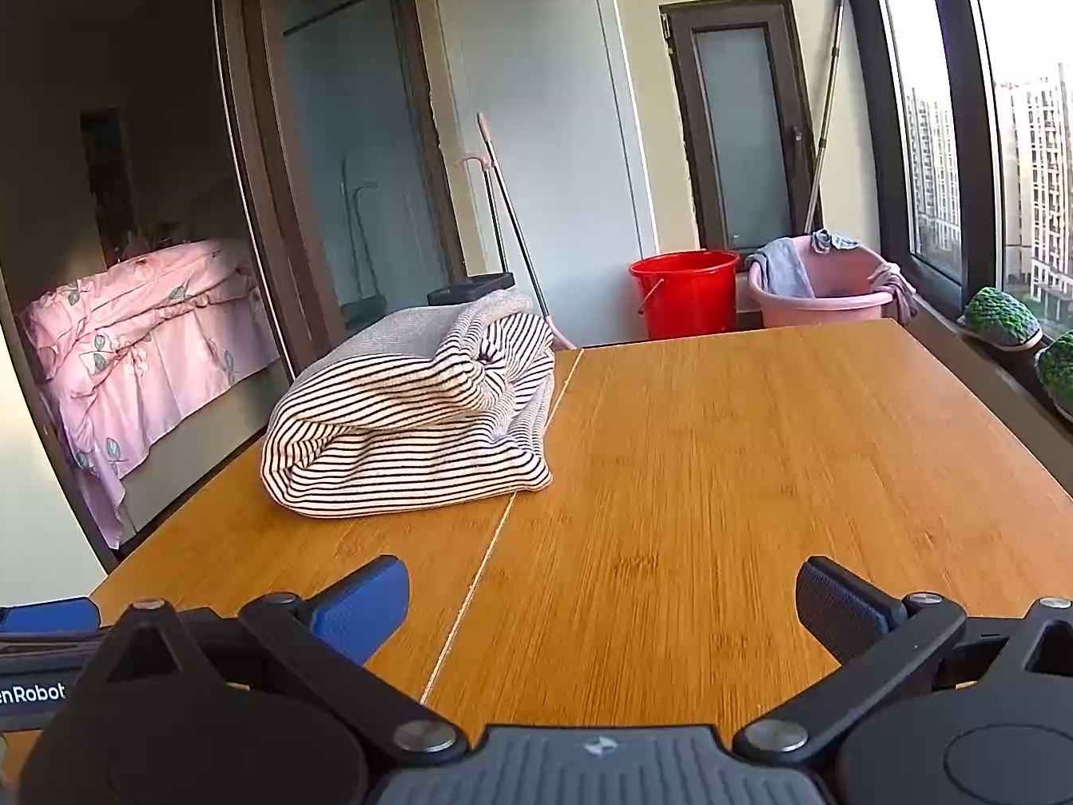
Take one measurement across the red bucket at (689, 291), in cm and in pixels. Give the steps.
True span ≈ 28.1 cm
Opposite edges: (642, 299), (734, 288)
Span in the image = √((734 - 642)² + (299 - 288)²) = 93 px
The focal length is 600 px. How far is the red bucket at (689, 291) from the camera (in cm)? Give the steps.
Depth = focal length × true span / span in the image = 600 × 28.1 / 93 = 181.3 cm
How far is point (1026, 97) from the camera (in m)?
0.834
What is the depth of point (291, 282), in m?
1.224
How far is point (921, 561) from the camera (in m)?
0.204
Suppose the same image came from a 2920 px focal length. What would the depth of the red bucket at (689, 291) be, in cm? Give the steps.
Depth = focal length × true span / span in the image = 2920 × 28.1 / 93 = 882.3 cm
